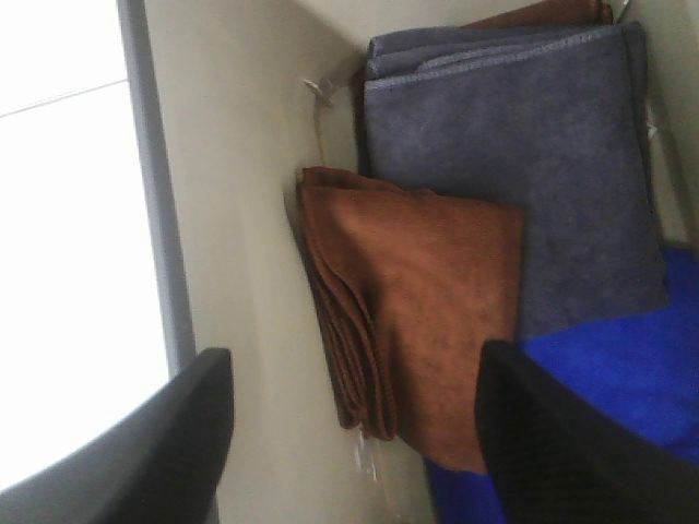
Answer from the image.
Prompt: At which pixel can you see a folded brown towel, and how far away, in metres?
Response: x=421, y=322, 0.300 metres

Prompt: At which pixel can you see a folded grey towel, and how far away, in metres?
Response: x=513, y=143, 0.327 metres

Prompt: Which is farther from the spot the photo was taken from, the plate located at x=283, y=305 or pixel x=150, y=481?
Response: I can't find the plate in this picture.

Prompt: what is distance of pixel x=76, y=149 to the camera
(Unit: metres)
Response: Pixel x=76, y=149 sits 0.446 metres from the camera.

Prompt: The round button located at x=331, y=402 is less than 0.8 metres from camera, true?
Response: I can't answer that: there isn't a round button in the photo.

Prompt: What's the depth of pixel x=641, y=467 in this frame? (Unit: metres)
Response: The camera sees pixel x=641, y=467 at a depth of 0.072 metres.

